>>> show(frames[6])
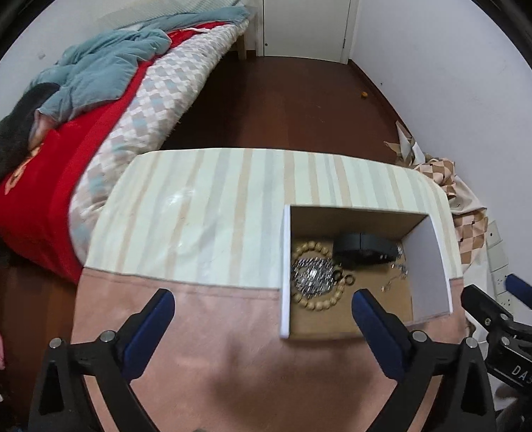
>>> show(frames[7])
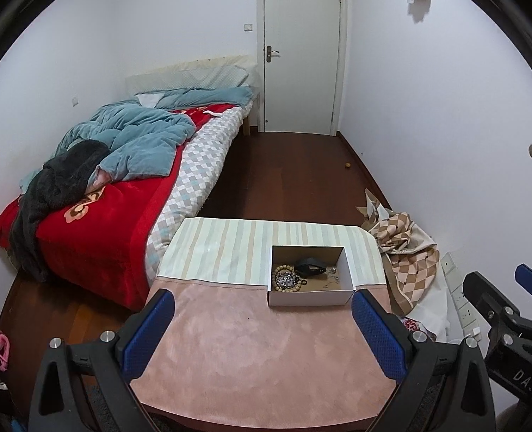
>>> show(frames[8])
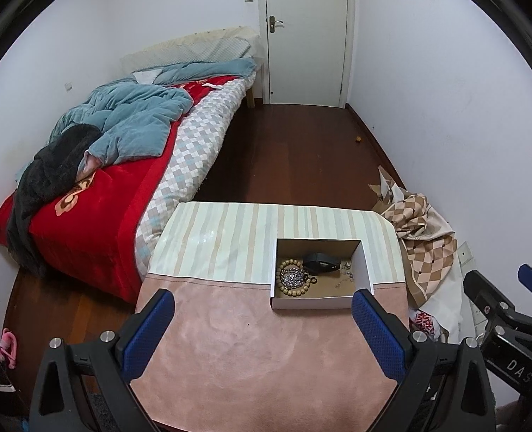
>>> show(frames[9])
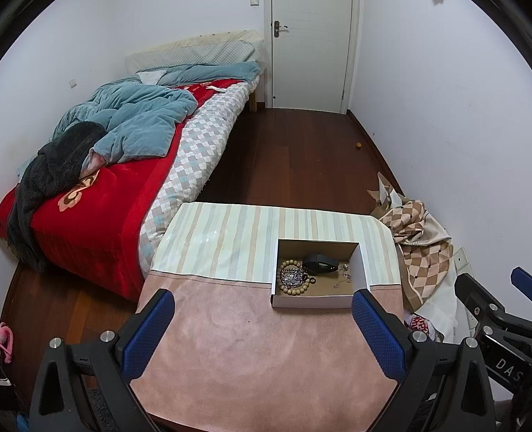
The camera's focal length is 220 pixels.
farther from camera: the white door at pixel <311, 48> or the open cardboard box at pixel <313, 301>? white door
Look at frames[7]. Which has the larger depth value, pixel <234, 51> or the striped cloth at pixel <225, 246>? pixel <234, 51>
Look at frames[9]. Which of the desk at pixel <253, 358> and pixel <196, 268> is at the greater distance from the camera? pixel <196, 268>
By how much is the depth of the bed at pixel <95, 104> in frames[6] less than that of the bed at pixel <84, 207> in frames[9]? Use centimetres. 13.1
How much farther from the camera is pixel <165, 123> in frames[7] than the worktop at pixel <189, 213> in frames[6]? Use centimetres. 70.6
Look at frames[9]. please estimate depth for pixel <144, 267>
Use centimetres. 48.6
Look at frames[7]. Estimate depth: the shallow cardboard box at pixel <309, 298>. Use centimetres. 41.9
